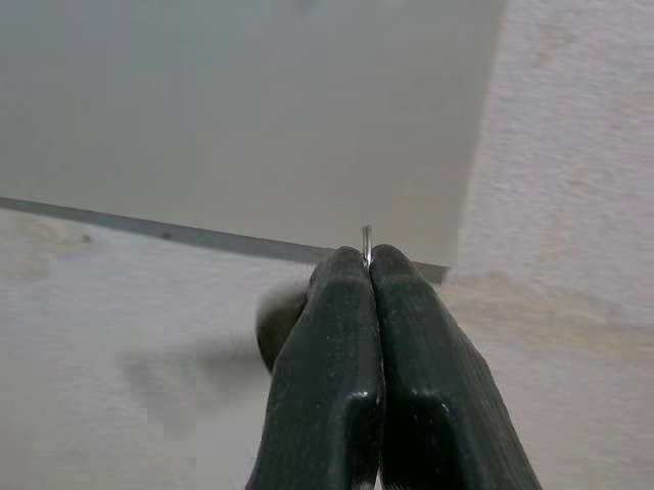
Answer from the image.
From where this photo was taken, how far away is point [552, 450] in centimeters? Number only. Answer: 22.0
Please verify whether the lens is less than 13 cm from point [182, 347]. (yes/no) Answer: no
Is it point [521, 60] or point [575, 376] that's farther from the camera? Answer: point [575, 376]
